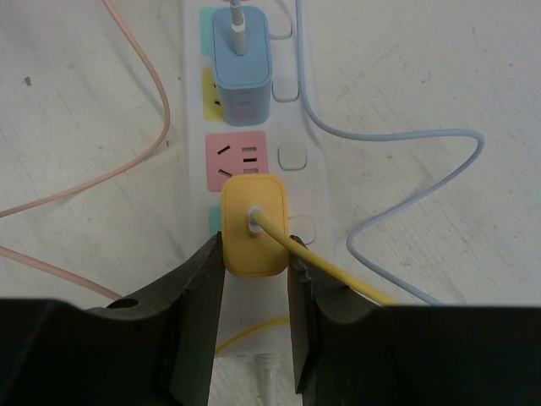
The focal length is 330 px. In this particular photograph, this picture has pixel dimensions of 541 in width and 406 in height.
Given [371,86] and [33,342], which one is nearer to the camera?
[33,342]

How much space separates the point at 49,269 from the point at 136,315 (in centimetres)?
16.8

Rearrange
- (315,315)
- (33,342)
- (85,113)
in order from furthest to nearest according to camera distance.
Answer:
(85,113) → (315,315) → (33,342)

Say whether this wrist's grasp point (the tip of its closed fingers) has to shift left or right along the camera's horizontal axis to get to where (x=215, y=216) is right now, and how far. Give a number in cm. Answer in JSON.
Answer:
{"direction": "left", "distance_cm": 2.3}

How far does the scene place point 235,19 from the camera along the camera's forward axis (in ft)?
0.459

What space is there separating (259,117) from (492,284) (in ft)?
0.564

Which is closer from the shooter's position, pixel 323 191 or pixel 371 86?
pixel 323 191

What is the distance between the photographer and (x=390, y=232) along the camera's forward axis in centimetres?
20.4

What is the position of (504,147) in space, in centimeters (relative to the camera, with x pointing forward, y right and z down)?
(21.5, 15.4, -4.0)

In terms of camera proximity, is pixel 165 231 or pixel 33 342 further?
pixel 165 231

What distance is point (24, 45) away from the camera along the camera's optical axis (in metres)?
0.217

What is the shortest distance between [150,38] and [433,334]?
0.247 m

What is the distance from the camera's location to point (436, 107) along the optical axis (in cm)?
21.9

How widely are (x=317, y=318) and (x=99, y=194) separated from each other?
179 mm

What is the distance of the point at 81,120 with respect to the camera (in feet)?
0.687

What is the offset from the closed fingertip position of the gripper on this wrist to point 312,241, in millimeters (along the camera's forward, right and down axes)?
(29, 29, 1)

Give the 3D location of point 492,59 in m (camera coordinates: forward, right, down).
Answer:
(0.226, 0.153, -0.102)

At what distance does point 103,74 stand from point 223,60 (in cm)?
11.3

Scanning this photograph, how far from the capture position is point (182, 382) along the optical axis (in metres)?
0.082

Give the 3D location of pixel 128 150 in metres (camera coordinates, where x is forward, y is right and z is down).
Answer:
(0.207, -0.090, -0.036)

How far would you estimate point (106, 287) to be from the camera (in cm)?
19.3

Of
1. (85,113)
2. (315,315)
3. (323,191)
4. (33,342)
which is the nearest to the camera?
(33,342)

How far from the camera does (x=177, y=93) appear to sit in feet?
0.704

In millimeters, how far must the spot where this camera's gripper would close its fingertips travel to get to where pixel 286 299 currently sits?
38

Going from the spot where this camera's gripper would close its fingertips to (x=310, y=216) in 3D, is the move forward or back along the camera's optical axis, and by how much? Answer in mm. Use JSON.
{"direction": "forward", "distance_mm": 31}

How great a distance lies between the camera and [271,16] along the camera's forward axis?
0.226 meters

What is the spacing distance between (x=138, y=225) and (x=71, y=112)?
8.7 centimetres
